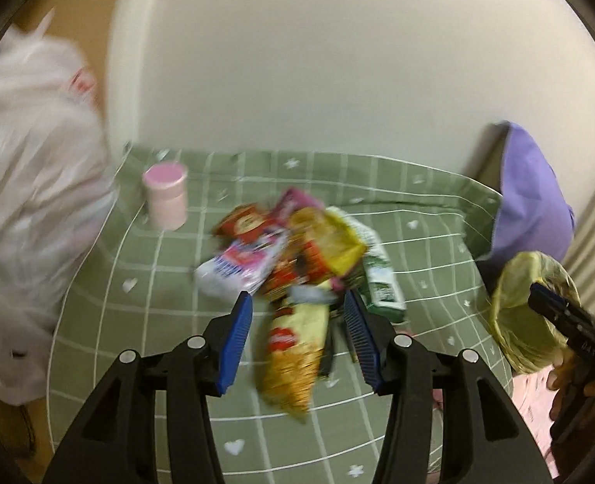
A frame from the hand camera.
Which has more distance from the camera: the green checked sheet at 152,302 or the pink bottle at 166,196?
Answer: The pink bottle
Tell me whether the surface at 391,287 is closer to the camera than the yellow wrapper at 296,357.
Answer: No
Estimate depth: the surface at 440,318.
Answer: 28.6cm
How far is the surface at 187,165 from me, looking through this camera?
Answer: 28.7cm
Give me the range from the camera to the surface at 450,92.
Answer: 26.1cm
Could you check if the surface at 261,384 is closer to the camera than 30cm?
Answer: Yes
